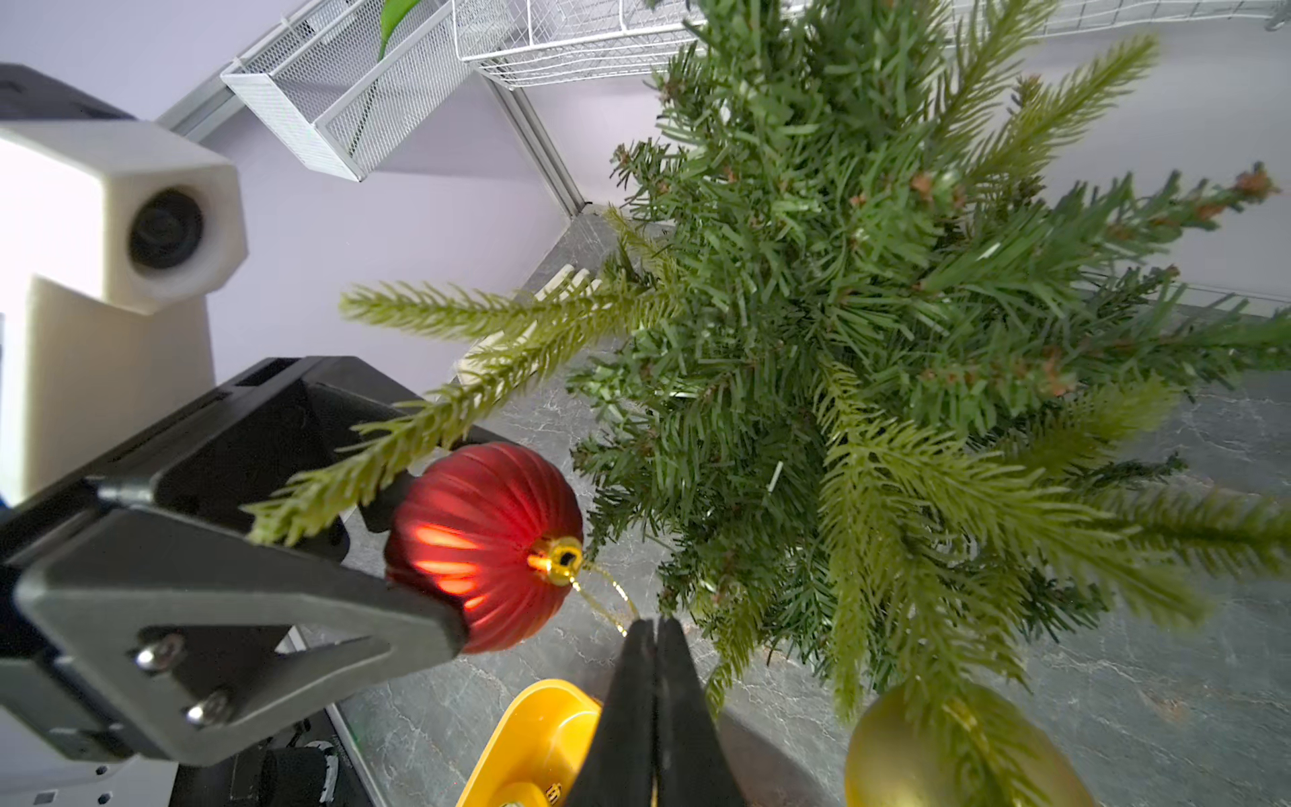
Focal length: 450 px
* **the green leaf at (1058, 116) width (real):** 19 millimeters
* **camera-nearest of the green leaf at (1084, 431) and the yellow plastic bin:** The green leaf
